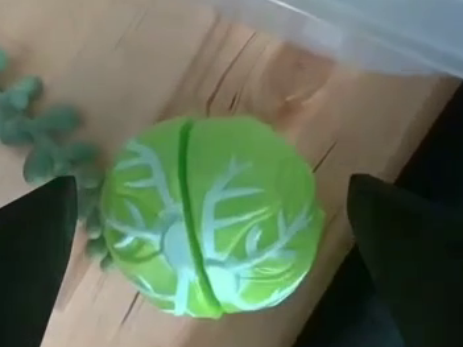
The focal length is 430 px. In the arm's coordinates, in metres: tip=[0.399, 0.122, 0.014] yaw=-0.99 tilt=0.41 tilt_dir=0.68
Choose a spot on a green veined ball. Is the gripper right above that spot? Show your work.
Green veined ball: at (207, 217)
Where the gripper would land: (219, 191)
Offset right in the image ≈ -0.004 m
Offset up in the image ≈ -0.004 m
Image right, in the arm's axes = (cos(yaw), sin(yaw)) = (cos(-0.99), sin(-0.99)) = (0.549, -0.836)
Image up, in the arm's axes = (-sin(yaw), cos(yaw)) = (0.836, 0.549)
Move = offset right × image right + offset up × image up = -0.004 × (0.549, -0.836) + (-0.004) × (0.836, 0.549) = (-0.006, 0.001) m
Goal = tip + move = (0.399, 0.122) + (-0.006, 0.001) = (0.393, 0.123) m
Length of the move = √((-0.006)² + 0.001²) = 0.006 m
Lined up (within 0.02 m)? 0.006 < 0.02, so yes
